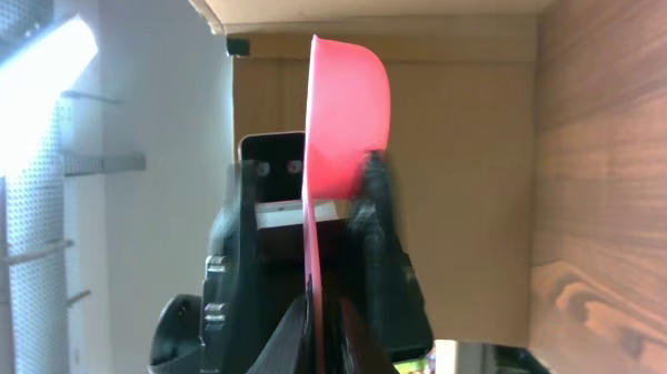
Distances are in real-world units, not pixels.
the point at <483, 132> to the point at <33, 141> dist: 2.455 m
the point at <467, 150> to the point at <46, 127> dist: 2.458 m
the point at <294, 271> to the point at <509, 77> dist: 0.845 m
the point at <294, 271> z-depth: 0.170 m
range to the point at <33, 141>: 2.070 m
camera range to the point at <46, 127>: 2.142 m
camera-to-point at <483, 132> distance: 0.853 m
